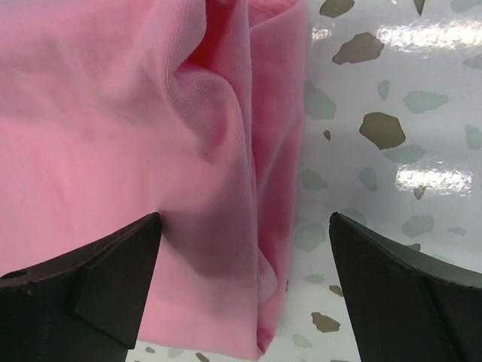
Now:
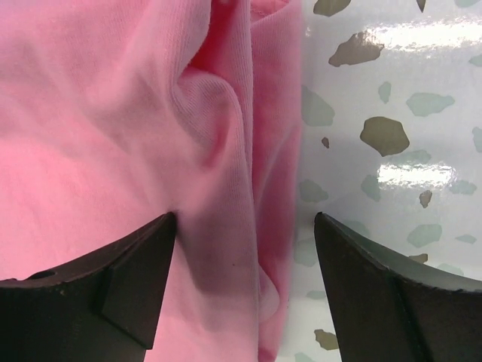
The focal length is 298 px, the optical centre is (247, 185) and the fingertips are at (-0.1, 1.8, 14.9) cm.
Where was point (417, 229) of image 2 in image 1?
[411, 220]
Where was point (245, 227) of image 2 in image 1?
[244, 216]
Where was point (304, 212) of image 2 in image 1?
[305, 199]
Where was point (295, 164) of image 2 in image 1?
[297, 155]
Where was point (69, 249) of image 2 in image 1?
[85, 226]
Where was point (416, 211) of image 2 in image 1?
[410, 203]
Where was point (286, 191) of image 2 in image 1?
[288, 180]
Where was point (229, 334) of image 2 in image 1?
[227, 316]
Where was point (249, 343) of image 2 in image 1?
[248, 324]
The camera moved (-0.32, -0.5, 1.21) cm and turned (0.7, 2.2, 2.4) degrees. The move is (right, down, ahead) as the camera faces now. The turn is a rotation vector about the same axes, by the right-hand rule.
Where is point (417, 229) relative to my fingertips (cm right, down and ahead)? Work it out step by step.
Match in image 1: (411, 220)
Lens distortion: small
With the camera's turn undone = (411, 220) rotated by (-0.7, -2.2, -2.4) degrees = (398, 216)
Parallax in x = 398 − 417 = -19 px
Pixels from centre = 398 − 247 = 151 px
Depth = (focal length × move right − pixels from centre × move ahead) / parallax = (298 × (-0.32) − 151 × 1.21) / (-19) = (-95.36 − 182.71) / (-19) = -278.07 / (-19) = 14.6 cm
Right of the camera ≈ 8.5 cm
Down from the camera ≈ 2.2 cm
Offset = (right, down, depth) − fingertips = (8.5, 2.2, 14.6) − (-0.1, 1.8, 14.9) = (8.6, 0.4, -0.3) cm
Is that point where the fingertips would close? no
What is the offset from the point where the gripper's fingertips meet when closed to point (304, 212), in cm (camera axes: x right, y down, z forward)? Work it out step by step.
Match in image 1: (305, 199)
Lens distortion: small, but the shift is too small to rely on once the turn is undone
Estimated depth ≈ 15.2 cm
Right of the camera = (x − centre x) × depth / focal length = (304 − 247) × 15.2 / 298 = 2.9 cm
Down from the camera = (y − centre y) × depth / focal length = (212 − 185) × 15.2 / 298 = 1.4 cm
Offset = (right, down, depth) − fingertips = (2.9, 1.4, 15.2) − (-0.1, 1.8, 14.9) = (3.0, -0.4, 0.3) cm
Is that point where the fingertips would close? maybe
